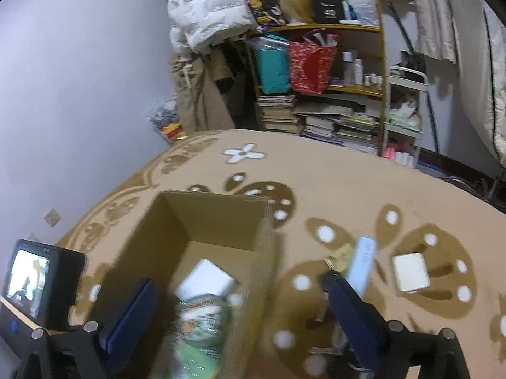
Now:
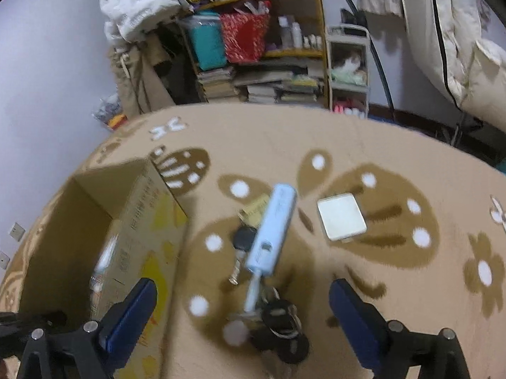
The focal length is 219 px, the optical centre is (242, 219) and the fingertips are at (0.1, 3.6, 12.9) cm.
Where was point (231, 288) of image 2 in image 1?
[315, 325]
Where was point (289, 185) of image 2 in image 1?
[371, 239]
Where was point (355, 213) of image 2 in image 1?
[422, 270]
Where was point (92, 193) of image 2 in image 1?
[179, 214]
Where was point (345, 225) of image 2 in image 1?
[414, 280]
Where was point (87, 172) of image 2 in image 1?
[182, 194]
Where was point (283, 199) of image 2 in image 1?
[368, 251]
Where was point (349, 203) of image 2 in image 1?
[418, 260]
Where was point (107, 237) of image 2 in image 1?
[184, 257]
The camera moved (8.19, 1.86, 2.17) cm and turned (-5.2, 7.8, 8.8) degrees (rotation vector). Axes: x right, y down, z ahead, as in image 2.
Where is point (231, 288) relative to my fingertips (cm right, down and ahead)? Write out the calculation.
Match in image 1: (315, 325)
Lens distortion: too large to triangulate
Estimated depth ≈ 22.0 cm
Right of the camera ≈ -1.2 cm
Down from the camera ≈ 7.2 cm
From the fingertips = (right, down, depth) − fingertips = (-1.2, 7.2, 22.0) − (0.1, 3.6, 12.9) = (-1.3, 3.6, 9.1) cm
Between the fingers? no
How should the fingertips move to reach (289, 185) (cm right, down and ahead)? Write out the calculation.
Match in image 1: (371, 239)
Lens distortion: too large to triangulate
Estimated depth ≈ 25.3 cm
Right of the camera = (x − centre x) × depth / focal length = (289 − 242) × 25.3 / 219 = 5.4 cm
Down from the camera = (y − centre y) × depth / focal length = (185 − 219) × 25.3 / 219 = -3.9 cm
From the fingertips = (right, down, depth) − fingertips = (5.4, -3.9, 25.3) − (0.1, 3.6, 12.9) = (5.3, -7.5, 12.4) cm
Between the fingers? no
